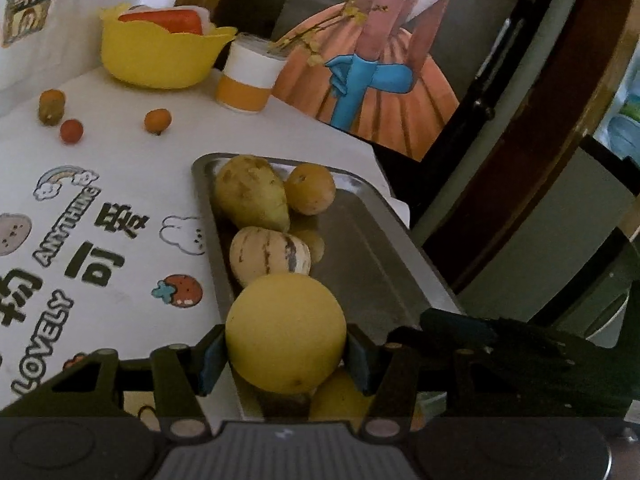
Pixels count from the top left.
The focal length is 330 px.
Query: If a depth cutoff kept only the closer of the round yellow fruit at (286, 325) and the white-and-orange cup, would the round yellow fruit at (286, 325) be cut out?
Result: No
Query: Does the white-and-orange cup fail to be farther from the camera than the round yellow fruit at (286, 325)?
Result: No
